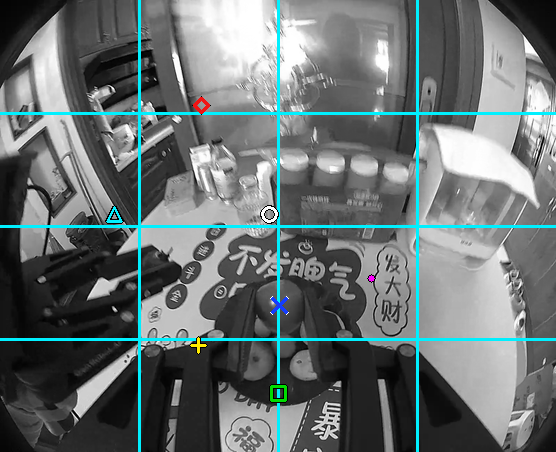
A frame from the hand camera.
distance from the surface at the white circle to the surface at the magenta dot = 28.0 cm
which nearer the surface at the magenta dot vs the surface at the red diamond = the surface at the magenta dot
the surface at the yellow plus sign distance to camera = 7.0 cm
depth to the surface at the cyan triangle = 117.6 cm
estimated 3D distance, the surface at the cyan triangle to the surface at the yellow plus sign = 160.2 cm
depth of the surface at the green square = 27.2 cm
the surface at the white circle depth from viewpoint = 51.3 cm
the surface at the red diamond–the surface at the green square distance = 72.9 cm
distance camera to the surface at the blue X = 10.4 cm
